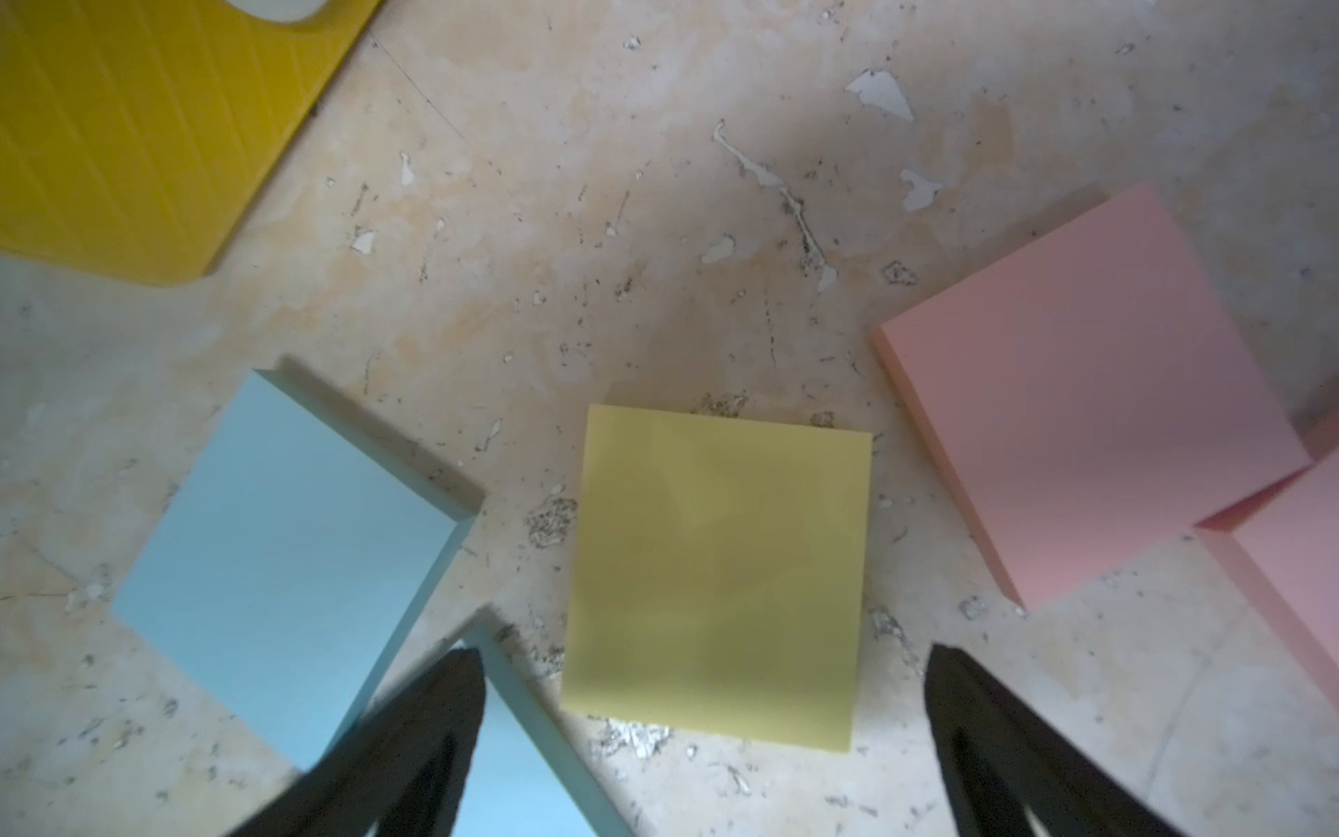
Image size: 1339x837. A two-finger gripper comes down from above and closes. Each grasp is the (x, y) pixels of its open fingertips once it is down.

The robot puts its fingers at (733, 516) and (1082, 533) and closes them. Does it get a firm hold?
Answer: No

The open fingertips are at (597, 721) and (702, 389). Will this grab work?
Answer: Yes

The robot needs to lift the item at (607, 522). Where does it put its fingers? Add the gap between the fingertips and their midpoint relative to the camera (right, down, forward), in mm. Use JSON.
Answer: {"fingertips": [[554, 541], [886, 582]], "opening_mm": 90, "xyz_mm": [7, 39, 127]}

